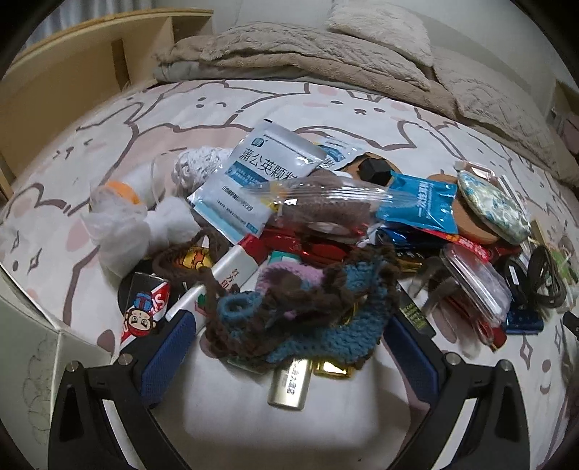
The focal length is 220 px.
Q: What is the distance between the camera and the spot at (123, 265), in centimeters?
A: 11.0cm
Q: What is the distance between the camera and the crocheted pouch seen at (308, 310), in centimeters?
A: 8.9cm
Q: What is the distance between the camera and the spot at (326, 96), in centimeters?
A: 38.0cm
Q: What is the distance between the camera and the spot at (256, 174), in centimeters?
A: 16.3cm
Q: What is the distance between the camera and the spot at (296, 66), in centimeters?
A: 43.5cm
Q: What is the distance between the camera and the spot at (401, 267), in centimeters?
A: 13.8cm
